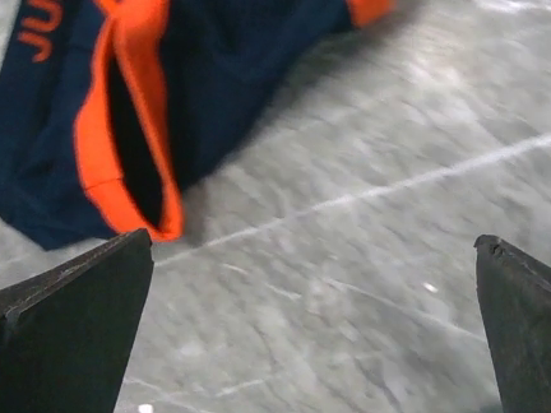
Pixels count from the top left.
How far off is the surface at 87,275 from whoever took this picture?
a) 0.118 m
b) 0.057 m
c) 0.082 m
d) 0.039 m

a

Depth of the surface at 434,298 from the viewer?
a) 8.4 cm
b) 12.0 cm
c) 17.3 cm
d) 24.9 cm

d

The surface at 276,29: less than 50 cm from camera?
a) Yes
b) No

a

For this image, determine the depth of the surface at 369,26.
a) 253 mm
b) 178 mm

a

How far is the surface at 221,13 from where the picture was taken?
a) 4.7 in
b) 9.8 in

b

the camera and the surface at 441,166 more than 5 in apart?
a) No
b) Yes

b

